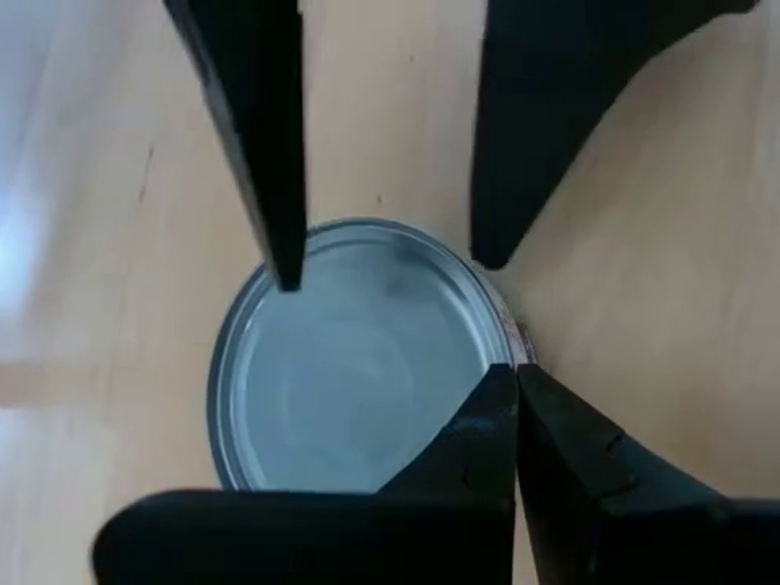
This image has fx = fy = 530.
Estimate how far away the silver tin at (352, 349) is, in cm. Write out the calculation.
Actual size ≈ 8.3 cm
Edges: (218, 465), (458, 258)
Apparent size = √((458 - 218)² + (465 - 258)²) = 317 px
Depth = focal length · actual size / apparent size = 530 · 8.3 / 317 = 13.9 cm
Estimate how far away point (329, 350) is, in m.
0.14
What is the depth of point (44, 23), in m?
0.23
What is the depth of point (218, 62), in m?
0.08
